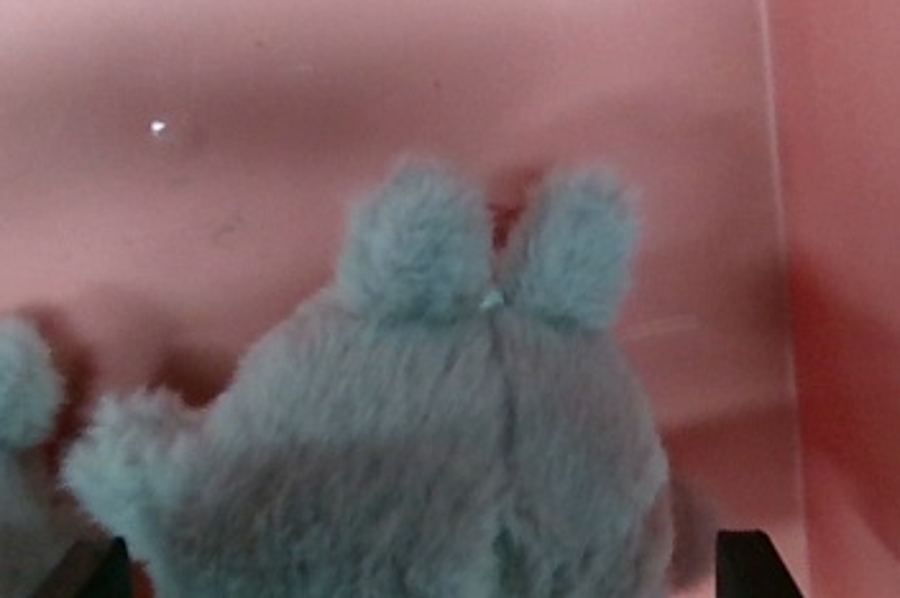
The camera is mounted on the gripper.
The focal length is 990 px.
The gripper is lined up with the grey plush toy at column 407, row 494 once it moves 0.1 cm left and 2.1 cm up.
